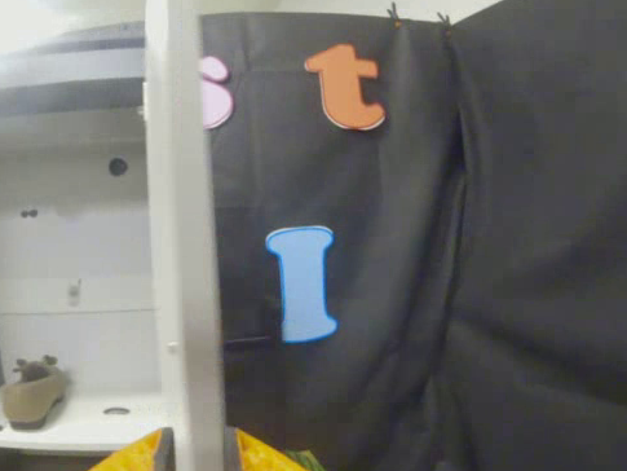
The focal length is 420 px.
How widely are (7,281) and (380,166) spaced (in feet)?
2.77

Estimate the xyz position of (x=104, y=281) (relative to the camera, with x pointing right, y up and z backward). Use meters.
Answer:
(-0.384, -0.095, -0.710)

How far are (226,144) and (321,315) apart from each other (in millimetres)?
486

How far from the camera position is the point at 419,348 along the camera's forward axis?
97.5 cm

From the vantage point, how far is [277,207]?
3.040 ft

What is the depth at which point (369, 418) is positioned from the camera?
3.172 ft

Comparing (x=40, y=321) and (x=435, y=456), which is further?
(x=435, y=456)

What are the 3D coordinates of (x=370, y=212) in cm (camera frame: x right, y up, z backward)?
(13.1, 5.9, -96.2)

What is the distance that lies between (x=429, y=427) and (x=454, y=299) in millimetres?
390

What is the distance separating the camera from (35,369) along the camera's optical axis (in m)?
0.54

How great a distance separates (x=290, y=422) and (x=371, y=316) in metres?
0.35

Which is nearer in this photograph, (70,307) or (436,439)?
(70,307)

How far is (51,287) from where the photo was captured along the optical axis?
0.67m

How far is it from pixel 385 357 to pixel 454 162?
551mm

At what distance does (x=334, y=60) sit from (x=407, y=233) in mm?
506

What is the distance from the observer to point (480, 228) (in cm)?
93.2

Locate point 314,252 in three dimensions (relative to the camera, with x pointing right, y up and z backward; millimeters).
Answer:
(4, -44, -938)

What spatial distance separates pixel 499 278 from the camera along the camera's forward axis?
87.1 centimetres

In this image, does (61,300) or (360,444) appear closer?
(61,300)

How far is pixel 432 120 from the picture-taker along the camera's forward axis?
96.7 cm

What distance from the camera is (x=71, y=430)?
18.18 inches
